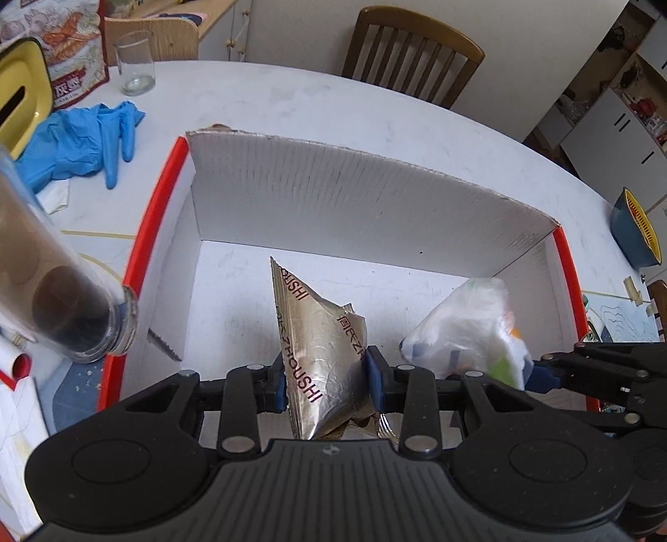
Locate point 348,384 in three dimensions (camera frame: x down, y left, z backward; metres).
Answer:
(0.044, -0.008, -0.123)

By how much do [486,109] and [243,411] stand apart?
1411 millimetres

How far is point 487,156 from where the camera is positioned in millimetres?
406

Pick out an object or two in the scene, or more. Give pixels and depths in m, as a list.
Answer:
- crumpled blue glove [79, 142]: 0.209 m
- white bench [375, 117]: 0.370 m

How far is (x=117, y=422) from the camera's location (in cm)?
5.7

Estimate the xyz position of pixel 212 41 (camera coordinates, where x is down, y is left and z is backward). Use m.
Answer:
(-0.431, 0.214, -0.417)

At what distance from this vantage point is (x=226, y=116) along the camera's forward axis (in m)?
0.309

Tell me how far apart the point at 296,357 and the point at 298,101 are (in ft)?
1.116

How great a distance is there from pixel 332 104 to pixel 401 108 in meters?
0.111

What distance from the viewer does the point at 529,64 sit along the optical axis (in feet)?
2.682

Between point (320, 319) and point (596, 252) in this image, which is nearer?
point (320, 319)

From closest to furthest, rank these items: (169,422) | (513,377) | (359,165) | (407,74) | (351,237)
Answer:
(169,422) < (513,377) < (359,165) < (351,237) < (407,74)

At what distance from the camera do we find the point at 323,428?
0.108m

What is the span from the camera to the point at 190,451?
0.176ft

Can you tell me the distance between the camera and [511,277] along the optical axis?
0.255m

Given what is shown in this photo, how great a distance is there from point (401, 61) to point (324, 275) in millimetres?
982

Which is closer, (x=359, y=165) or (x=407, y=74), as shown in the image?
(x=359, y=165)

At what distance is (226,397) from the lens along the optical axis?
0.080 meters
